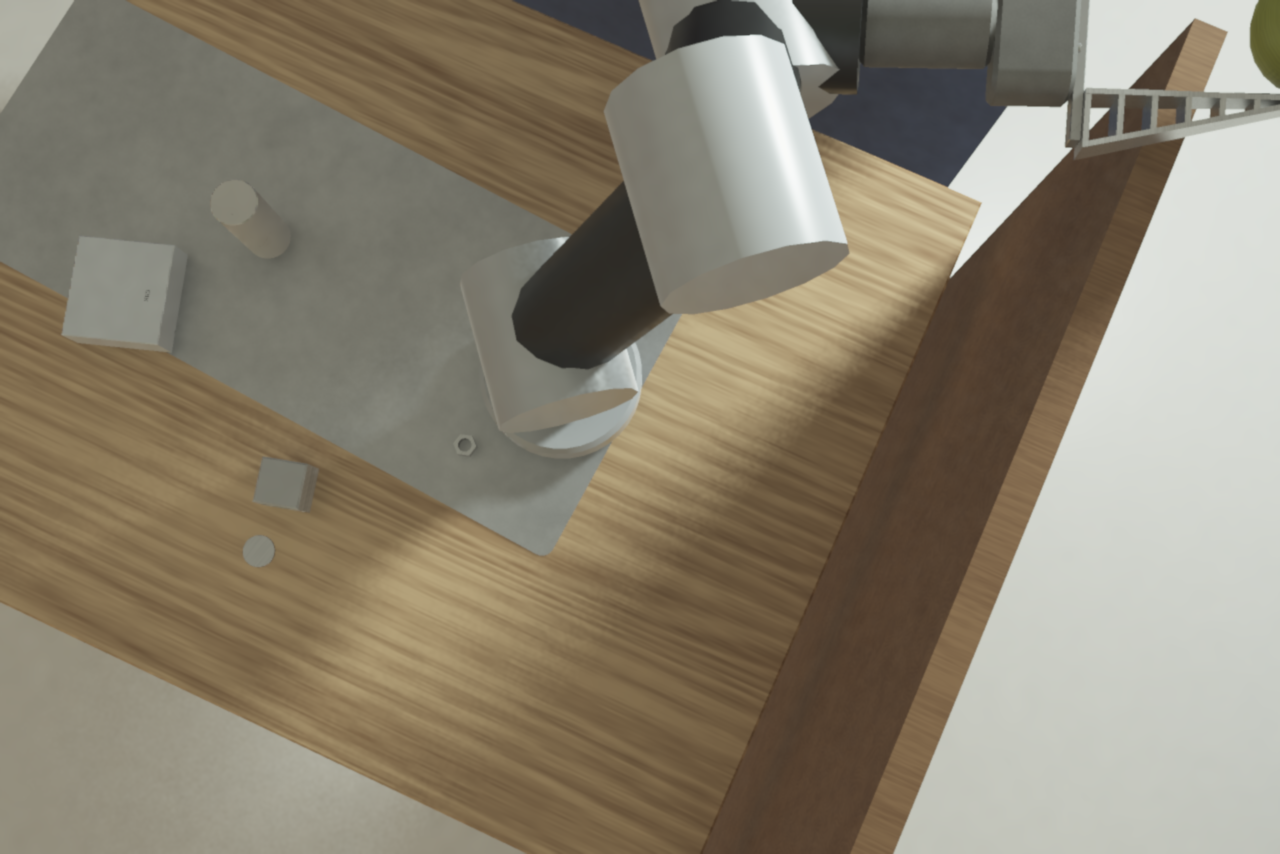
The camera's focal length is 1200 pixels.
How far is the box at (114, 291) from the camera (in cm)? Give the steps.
Actual size ≈ 8.3 cm
Edge pixels: (71, 284), (179, 302)
Apparent size = sqrt((179 - 71)^2 + (302 - 284)^2) = 109 px
Distance from the camera = focal length * actual size / apparent size = 1200 * 8.3 / 109 = 91.4 cm
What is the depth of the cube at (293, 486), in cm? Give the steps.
Actual size ≈ 4.2 cm
Edge pixels: (258, 479), (314, 490)
Apparent size = sqrt((314 - 258)^2 + (490 - 479)^2) = 57 px
Distance from the camera = focal length * actual size / apparent size = 1200 * 4.2 / 57 = 88.4 cm
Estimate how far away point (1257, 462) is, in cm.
185.2
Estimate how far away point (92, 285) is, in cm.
95.1
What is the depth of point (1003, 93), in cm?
63.9
